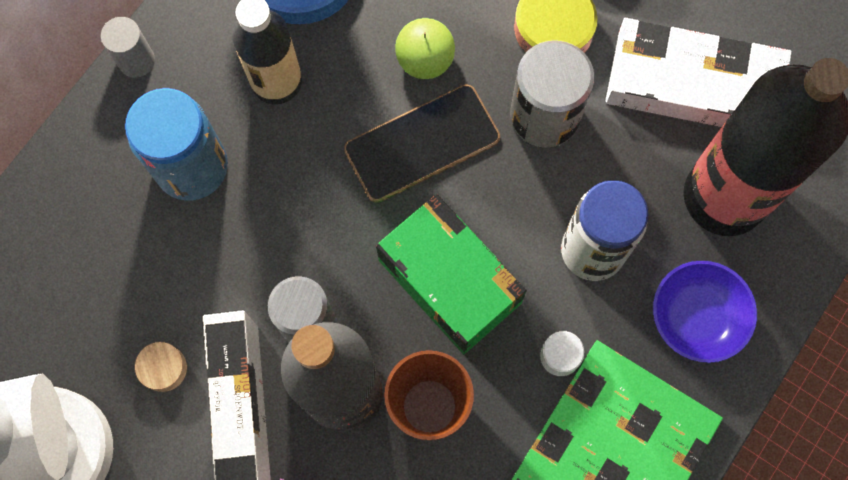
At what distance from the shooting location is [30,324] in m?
1.12

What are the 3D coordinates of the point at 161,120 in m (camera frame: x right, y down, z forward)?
(-0.245, -0.111, 1.036)

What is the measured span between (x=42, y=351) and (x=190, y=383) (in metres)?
0.15

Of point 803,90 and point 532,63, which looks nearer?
point 803,90

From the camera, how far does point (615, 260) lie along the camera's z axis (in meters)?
1.04

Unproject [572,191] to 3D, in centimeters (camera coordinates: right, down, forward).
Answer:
(15.4, -5.0, 114.9)

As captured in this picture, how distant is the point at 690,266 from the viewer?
3.609ft

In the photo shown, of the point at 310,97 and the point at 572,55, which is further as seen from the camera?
the point at 310,97

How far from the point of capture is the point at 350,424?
1.02m

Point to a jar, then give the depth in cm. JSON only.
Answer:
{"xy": [604, 230], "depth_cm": 99.2}

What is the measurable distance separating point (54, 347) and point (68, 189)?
0.17 m

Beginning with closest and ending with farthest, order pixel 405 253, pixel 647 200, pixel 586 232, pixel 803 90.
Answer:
pixel 803 90, pixel 586 232, pixel 405 253, pixel 647 200

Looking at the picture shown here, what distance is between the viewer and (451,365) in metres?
1.02

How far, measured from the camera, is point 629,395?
108.5 centimetres

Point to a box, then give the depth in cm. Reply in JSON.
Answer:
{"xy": [450, 273], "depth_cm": 106.1}

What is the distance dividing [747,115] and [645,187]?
9.40 inches

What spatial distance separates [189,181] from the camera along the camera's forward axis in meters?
1.09

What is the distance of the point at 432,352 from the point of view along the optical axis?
3.296 ft

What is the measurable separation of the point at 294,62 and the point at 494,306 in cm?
32.1
